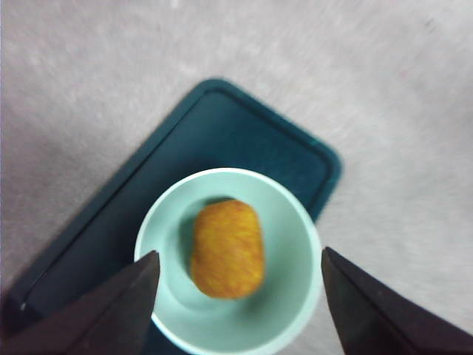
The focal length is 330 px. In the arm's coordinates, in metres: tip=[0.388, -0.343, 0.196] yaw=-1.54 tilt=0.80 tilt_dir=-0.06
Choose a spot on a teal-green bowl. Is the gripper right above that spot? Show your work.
Teal-green bowl: at (293, 295)
Spot straight below the gripper: (228, 295)
Error right in the picture ≈ 0.044 m
Error up in the picture ≈ 0.000 m
Picture right, in the arm's axes = (cos(yaw), sin(yaw)) = (cos(-1.54), sin(-1.54)) = (0.031, -1.000)
Picture up, in the arm's axes = (-sin(yaw), cos(yaw)) = (1.000, 0.031)
Move = error right × picture right + error up × picture up = 0.044 × (0.031, -1.000) + 0.000 × (1.000, 0.031) = (0.001, -0.044) m
Target = tip + move = (0.388, -0.343) + (0.001, -0.044) = (0.389, -0.387) m
Distance to move = √(0.001² + (-0.044)²) = 0.044 m
Lined up (within 0.02 m)? 0.044 ≥ 0.02, so no
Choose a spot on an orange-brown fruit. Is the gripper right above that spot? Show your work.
Orange-brown fruit: at (227, 249)
Spot straight below the gripper: (228, 295)
Error right in the picture ≈ -0.002 m
Error up in the picture ≈ 0.028 m
Picture right, in the arm's axes = (cos(yaw), sin(yaw)) = (cos(-1.54), sin(-1.54)) = (0.031, -1.000)
Picture up, in the arm's axes = (-sin(yaw), cos(yaw)) = (1.000, 0.031)
Move = error right × picture right + error up × picture up = -0.002 × (0.031, -1.000) + 0.028 × (1.000, 0.031) = (0.028, 0.003) m
Target = tip + move = (0.388, -0.343) + (0.028, 0.003) = (0.416, -0.340) m
Distance to move = √(0.028² + 0.003²) = 0.028 m
Lined up (within 0.02 m)? 0.028 ≥ 0.02, so no
